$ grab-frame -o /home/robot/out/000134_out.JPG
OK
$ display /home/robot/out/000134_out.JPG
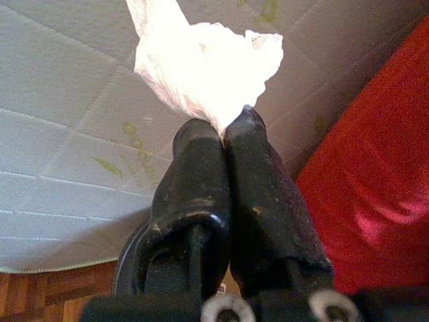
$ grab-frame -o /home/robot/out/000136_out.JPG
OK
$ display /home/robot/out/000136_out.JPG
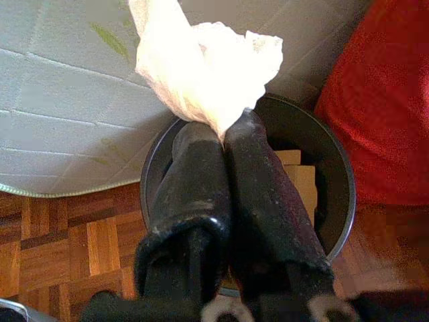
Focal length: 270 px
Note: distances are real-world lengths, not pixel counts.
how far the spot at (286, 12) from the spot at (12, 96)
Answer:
~32.5 cm
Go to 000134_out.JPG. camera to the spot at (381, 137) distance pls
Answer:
~24.5 cm
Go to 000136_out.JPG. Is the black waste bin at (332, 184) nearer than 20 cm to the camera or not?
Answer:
no
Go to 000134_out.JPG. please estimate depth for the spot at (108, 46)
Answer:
~20.9 cm
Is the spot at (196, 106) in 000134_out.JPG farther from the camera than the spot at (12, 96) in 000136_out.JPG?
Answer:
no
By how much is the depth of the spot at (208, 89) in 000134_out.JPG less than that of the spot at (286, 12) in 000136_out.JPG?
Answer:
22.1 cm
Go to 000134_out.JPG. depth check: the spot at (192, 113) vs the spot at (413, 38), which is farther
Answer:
the spot at (413, 38)
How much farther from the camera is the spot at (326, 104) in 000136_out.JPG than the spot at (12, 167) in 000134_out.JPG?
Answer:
9.3 cm
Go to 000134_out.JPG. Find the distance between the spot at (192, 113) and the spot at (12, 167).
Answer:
~31.4 cm
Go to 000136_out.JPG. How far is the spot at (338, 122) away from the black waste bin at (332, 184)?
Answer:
~9.2 cm
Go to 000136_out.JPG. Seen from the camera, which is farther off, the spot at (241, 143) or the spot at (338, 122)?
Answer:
the spot at (338, 122)
